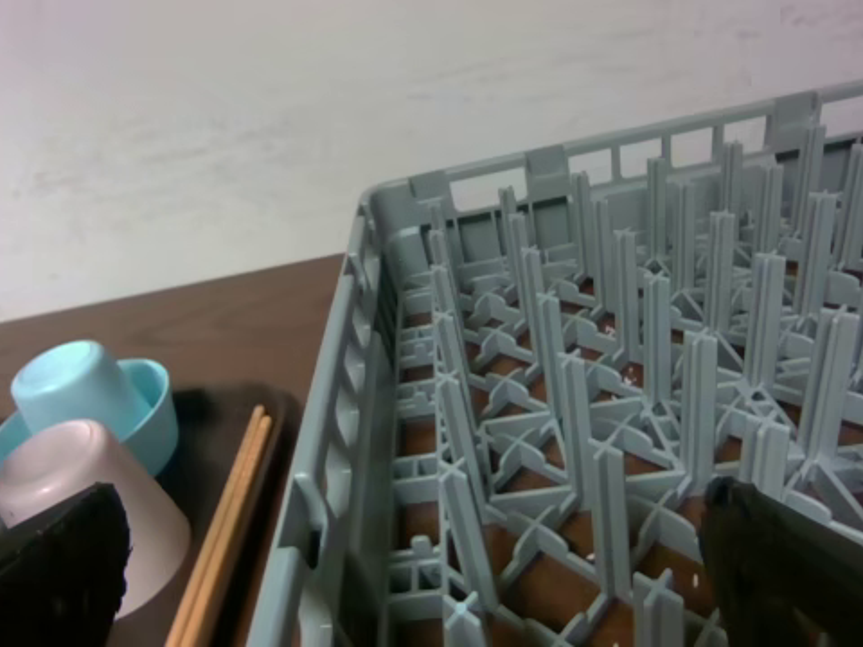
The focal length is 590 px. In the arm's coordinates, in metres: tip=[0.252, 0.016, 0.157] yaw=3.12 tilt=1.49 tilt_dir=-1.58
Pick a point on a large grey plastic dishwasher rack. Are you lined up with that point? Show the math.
Large grey plastic dishwasher rack: at (763, 290)
Where the gripper would land, going straight down: below the image
Error right in the image ≈ 0.162 m
Error up in the image ≈ 0.196 m
Image right, in the arm's axes = (cos(yaw), sin(yaw)) = (cos(3.12), sin(3.12)) = (-1.000, 0.022)
Image up, in the arm's axes = (-sin(yaw), cos(yaw)) = (-0.022, -1.000)
Move = error right · image right + error up · image up = 0.162 · (-1.000, 0.022) + 0.196 · (-0.022, -1.000) = (-0.166, -0.192) m
Target = tip + move = (0.252, 0.016) + (-0.166, -0.192) = (0.086, -0.176) m
Distance to move = √((-0.166)² + (-0.192)²) = 0.254 m
Lined up (within 0.02 m)? 0.254 ≥ 0.02, so no
